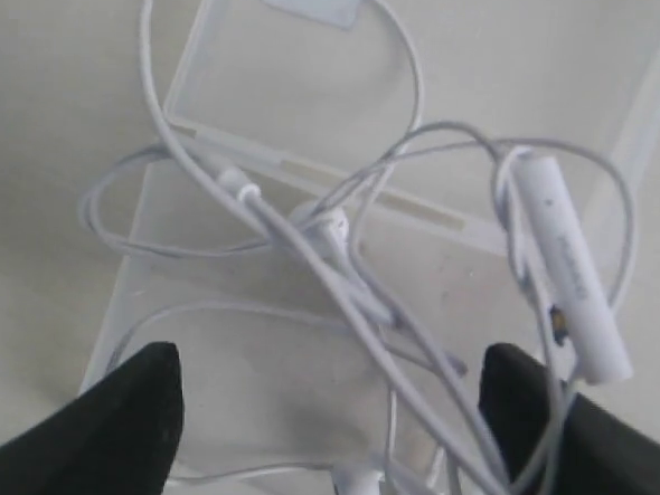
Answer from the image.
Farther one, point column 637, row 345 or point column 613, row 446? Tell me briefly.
Point column 637, row 345, it's more distant.
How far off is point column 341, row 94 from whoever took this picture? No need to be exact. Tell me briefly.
Maybe 15cm.
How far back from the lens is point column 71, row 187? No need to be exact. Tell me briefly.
Roughly 16cm from the viewpoint.
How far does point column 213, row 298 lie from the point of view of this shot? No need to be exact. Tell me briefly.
Maybe 16cm.
